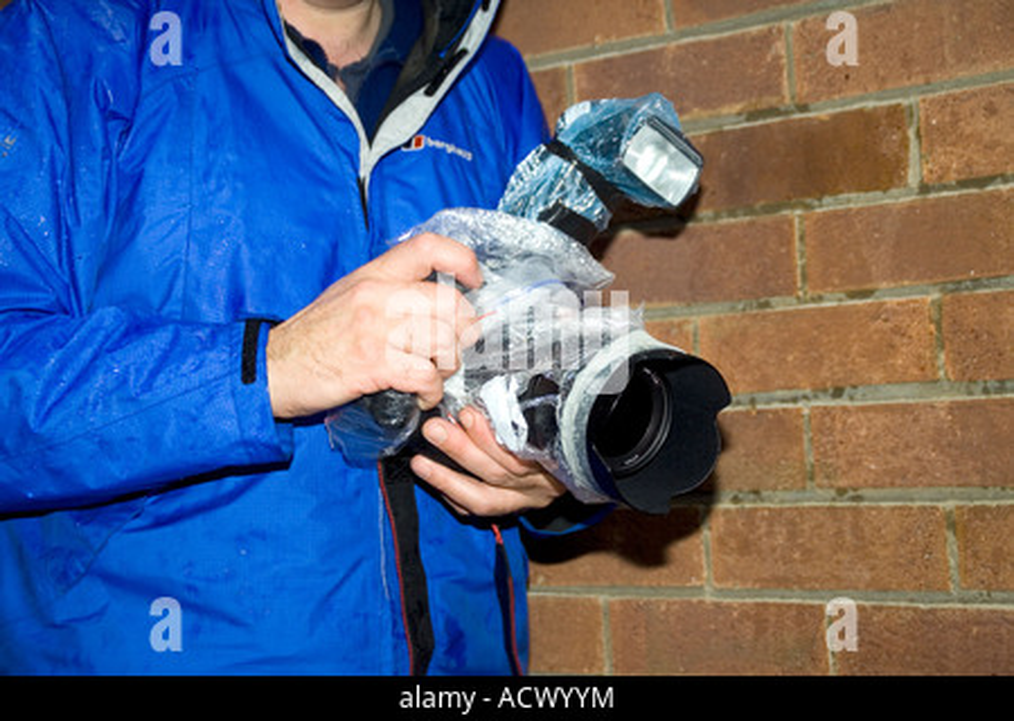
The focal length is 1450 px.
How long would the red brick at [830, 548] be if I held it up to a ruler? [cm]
around 20.3 cm

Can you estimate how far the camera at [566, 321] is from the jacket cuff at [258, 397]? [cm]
around 22.4 cm

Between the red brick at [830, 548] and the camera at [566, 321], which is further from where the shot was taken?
the red brick

